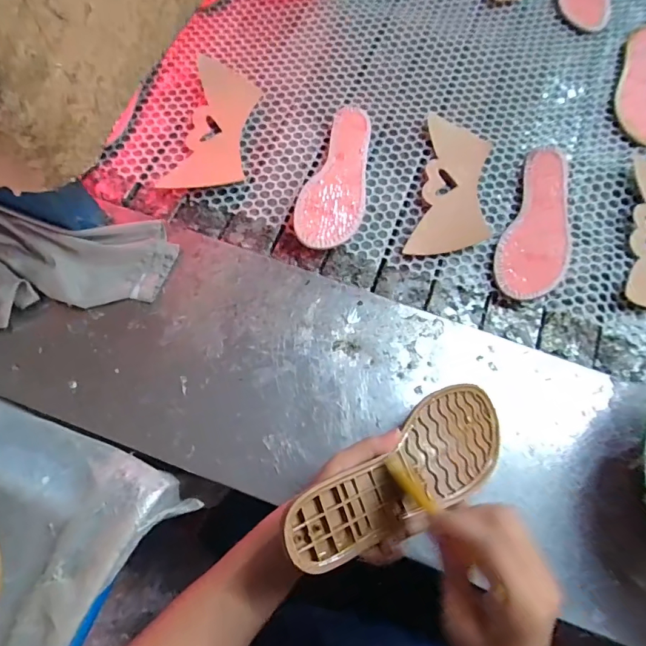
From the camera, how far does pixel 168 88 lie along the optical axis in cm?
60.8

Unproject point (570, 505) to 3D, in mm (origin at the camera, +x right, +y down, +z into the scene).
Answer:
(232, 171, 402)

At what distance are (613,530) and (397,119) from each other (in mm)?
547

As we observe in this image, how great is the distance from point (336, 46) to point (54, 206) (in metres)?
0.467

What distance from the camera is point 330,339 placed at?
1.488 ft

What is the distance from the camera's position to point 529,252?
0.515 m

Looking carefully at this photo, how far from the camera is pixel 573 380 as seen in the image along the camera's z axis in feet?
1.450

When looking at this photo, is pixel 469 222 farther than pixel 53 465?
Yes

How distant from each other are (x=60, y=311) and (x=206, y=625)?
33.4cm

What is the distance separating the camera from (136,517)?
37.0 cm

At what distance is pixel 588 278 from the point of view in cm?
51.3

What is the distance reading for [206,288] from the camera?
1.532ft

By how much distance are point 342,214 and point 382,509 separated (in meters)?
0.341

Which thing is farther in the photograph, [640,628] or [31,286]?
[31,286]

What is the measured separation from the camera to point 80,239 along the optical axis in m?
0.456

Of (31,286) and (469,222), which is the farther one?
(469,222)

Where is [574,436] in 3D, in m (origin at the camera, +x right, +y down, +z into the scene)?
(0.248, 0.112, 0.423)

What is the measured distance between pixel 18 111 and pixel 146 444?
0.962 ft

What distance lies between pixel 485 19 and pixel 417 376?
24.03 inches

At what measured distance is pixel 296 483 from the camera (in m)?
0.396

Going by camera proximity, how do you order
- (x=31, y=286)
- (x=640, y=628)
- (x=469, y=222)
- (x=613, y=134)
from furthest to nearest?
1. (x=613, y=134)
2. (x=469, y=222)
3. (x=31, y=286)
4. (x=640, y=628)

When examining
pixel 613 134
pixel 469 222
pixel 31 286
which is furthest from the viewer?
pixel 613 134

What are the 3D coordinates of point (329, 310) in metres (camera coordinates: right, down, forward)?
(0.008, -0.013, 0.465)
